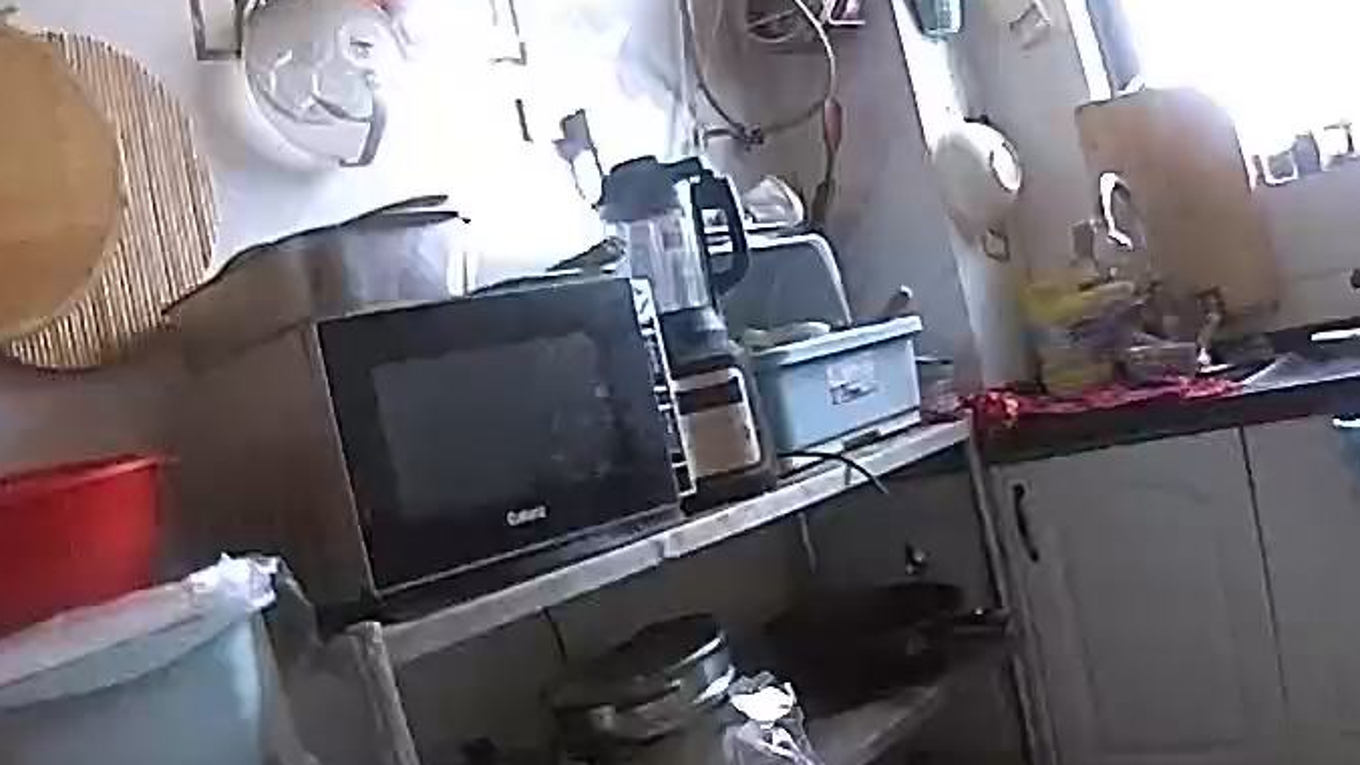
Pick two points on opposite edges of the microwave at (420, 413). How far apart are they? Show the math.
Actual size ≈ 26.4 cm
Opposite edges: (400, 307), (453, 582)
Size in pixels = √((453 - 400)² + (582 - 307)²) = 280 px
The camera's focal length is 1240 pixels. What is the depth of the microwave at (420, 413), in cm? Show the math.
Depth = focal length · actual size / size in pixels = 1240 · 26.4 / 280 = 116.9 cm
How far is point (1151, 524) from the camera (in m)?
1.848
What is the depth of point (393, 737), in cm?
103.1
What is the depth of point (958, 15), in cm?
229.9
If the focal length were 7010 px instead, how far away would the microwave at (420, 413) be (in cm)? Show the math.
Depth = focal length · actual size / size in pixels = 7010 · 26.4 / 280 = 660.9 cm
